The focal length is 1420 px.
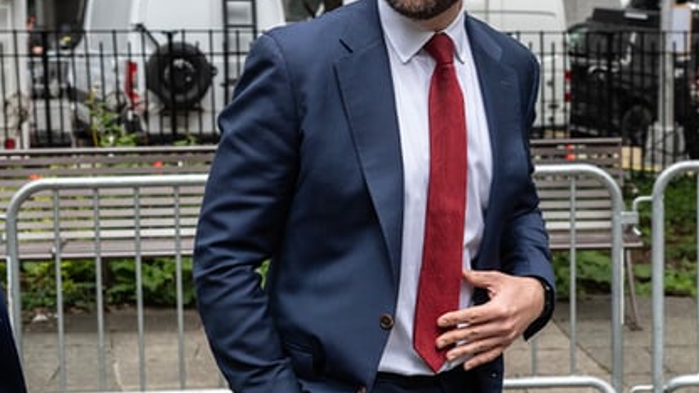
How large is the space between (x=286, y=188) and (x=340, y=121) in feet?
0.54

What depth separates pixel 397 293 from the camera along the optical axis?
8.77 feet

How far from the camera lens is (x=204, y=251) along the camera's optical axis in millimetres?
2685

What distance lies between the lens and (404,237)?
2.70 metres

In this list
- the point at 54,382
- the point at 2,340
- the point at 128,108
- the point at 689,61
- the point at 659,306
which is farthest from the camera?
the point at 689,61

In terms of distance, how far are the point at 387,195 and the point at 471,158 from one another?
228mm

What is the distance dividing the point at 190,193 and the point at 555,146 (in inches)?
110

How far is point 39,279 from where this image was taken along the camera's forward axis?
9.31 metres

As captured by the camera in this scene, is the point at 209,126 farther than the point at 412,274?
Yes

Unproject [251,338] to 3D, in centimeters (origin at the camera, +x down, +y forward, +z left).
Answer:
(26, 262, 18)

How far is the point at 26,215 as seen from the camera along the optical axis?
7.65 meters

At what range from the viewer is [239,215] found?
267 cm

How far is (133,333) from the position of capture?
8135mm

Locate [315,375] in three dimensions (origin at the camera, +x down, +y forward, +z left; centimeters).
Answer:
(34, 268, 7)

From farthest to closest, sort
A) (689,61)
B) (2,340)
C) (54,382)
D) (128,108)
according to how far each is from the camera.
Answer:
1. (689,61)
2. (128,108)
3. (54,382)
4. (2,340)

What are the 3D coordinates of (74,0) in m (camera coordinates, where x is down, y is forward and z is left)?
(-4.34, 31.61, 6.10)

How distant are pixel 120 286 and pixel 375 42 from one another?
635 cm

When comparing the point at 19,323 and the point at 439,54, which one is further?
the point at 19,323

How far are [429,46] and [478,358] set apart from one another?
1.99 feet

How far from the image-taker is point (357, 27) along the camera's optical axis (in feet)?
8.95

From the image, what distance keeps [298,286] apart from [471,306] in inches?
13.7

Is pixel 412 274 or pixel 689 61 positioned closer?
pixel 412 274

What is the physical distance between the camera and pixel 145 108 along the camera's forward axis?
1363 centimetres
